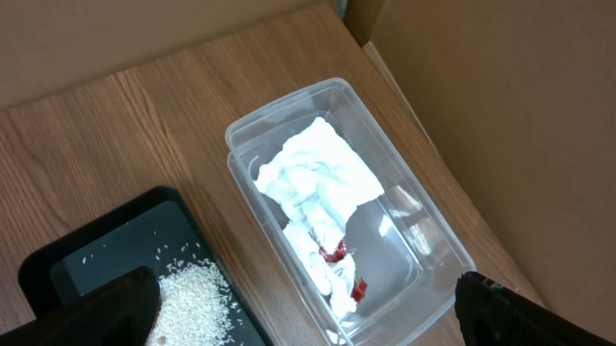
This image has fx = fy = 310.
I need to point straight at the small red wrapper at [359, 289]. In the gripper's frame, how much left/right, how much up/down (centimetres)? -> 6.6 cm right; 24.7 cm down
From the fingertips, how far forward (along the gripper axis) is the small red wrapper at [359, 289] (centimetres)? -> around 23.3 cm
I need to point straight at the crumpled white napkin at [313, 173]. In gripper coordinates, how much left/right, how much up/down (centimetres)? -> 0.5 cm right; 12.5 cm down
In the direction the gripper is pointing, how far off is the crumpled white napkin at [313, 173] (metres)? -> around 0.334 m
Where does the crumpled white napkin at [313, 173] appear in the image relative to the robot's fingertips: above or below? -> above
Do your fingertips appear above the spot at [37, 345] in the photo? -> yes
